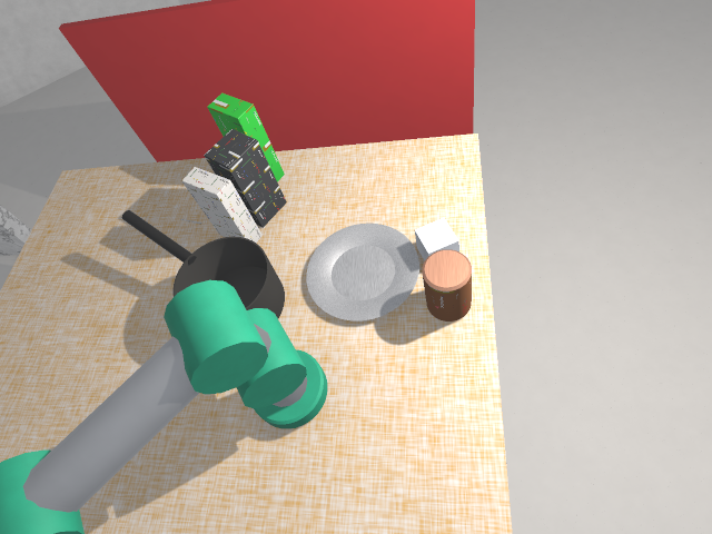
(1) Give the depth of the box @ <247, 175> relative to the camera.
(A) 23 inches
(B) 35 inches
Solution: B
(2) Straight-line distance, the box @ <247, 175> to the block @ <435, 238>?
(A) 30 inches
(B) 14 inches
Solution: B
(3) Guess how far the block @ <435, 238> is from the lens.
(A) 69 inches
(B) 48 inches
(C) 33 inches
Solution: C
(4) How far does the spot at pixel <425, 187> lie from the point of view of this shot?
(A) 38 inches
(B) 136 inches
(C) 72 inches
Solution: A
(5) The plate @ <363, 272> farther than the spot at pixel <150, 482> by?
(A) 24 inches
(B) 9 inches
(C) 5 inches
(D) 14 inches
Solution: C
(6) From where this photo was taken, how far away is the spot at pixel <136, 353>?
(A) 16 inches
(B) 35 inches
(C) 75 inches
Solution: B
